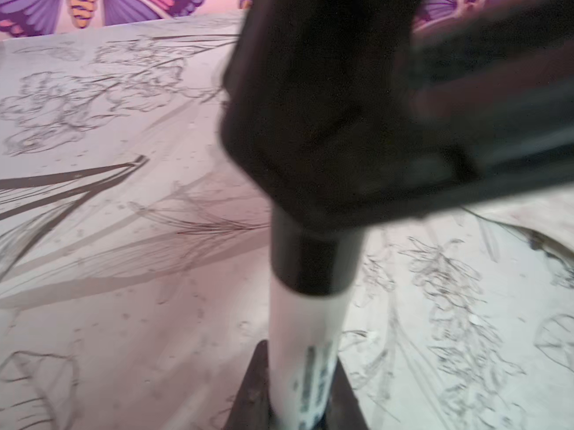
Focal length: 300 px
Query: Please determine how far apart the surface at [27, 13] and the surface at [143, 402] are. No need to be exact.
Result: 0.44 m.
Query: Verify: the surface at [27, 13] has smaller depth from the camera than the surface at [409, 407].
Result: No.
Query: How much distance separates the camera from the surface at [149, 376]? No need to be exact.
Result: 0.13 m.
Query: Could you estimate how far the surface at [143, 402] is from the camera? No need to be exact.
Result: 0.12 m.
Query: What distance is the surface at [122, 294] from the camera at? No need to be exact.
Result: 0.15 m.
